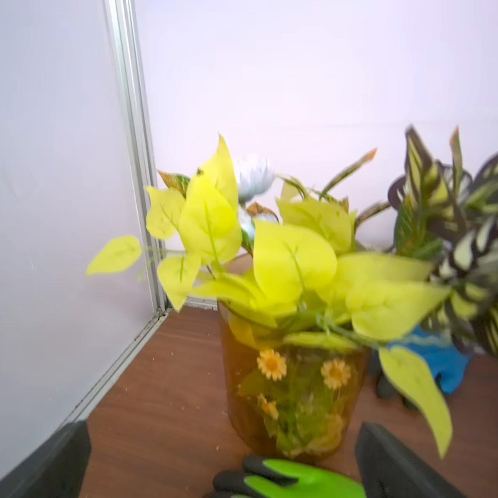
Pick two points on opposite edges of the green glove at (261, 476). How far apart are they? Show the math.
Physical size ≈ 12.6 cm
Endpoints: (215, 476), (345, 476)
Size in pixels = 345 − 215 = 130 px
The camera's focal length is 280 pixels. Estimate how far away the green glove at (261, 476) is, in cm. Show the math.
Distance = focal length × physical size / size in pixels = 280 × 12.6 / 130 = 27.1 cm
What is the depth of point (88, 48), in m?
0.371
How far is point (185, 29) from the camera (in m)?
0.408
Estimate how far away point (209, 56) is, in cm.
41.2
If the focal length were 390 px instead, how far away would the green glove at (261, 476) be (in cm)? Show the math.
Distance = focal length × physical size / size in pixels = 390 × 12.6 / 130 = 37.8 cm
